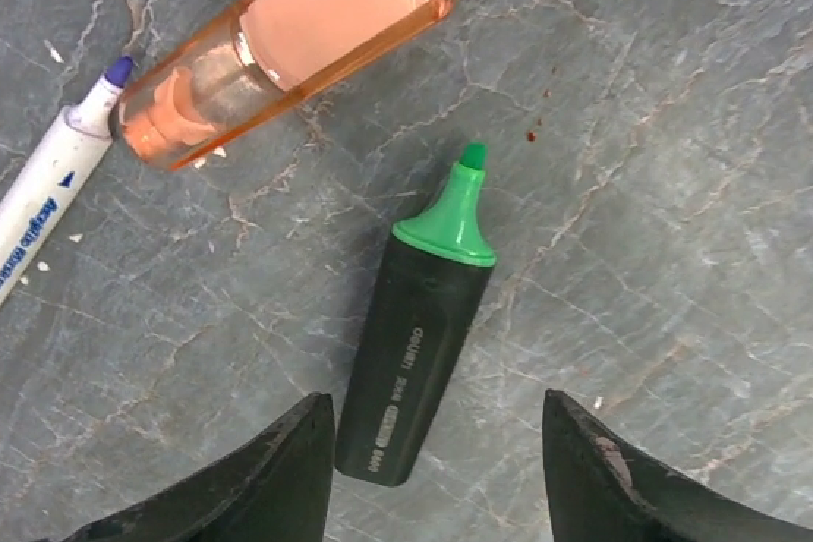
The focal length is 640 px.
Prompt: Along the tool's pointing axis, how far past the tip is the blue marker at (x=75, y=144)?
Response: about 1.9 in

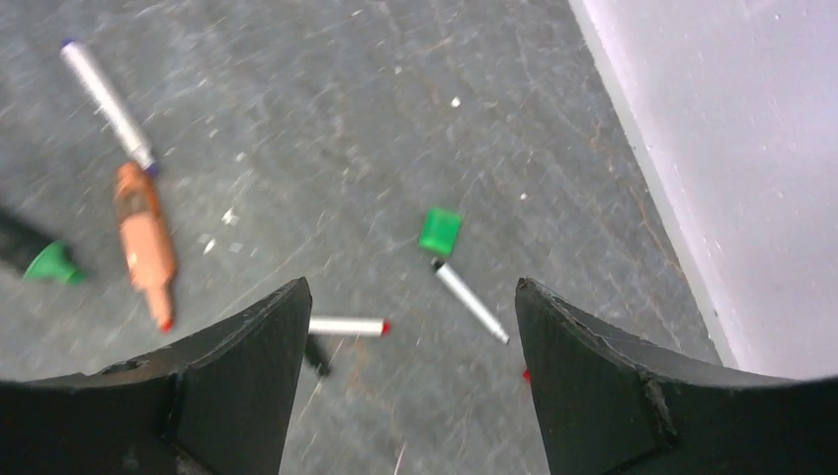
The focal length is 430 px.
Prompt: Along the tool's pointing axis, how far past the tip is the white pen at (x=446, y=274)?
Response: about 4.1 in

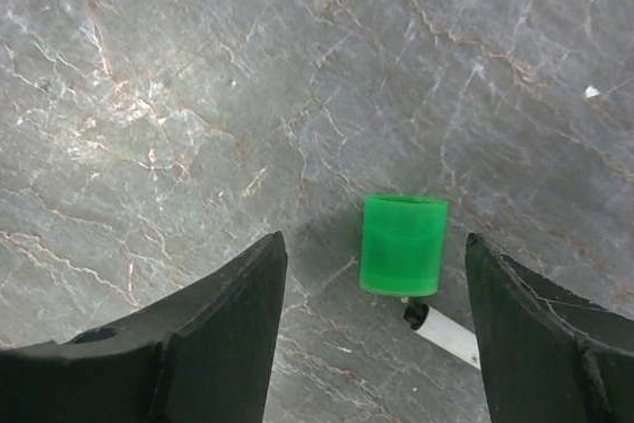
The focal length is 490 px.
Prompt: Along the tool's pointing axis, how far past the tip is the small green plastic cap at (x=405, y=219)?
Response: about 0.3 in

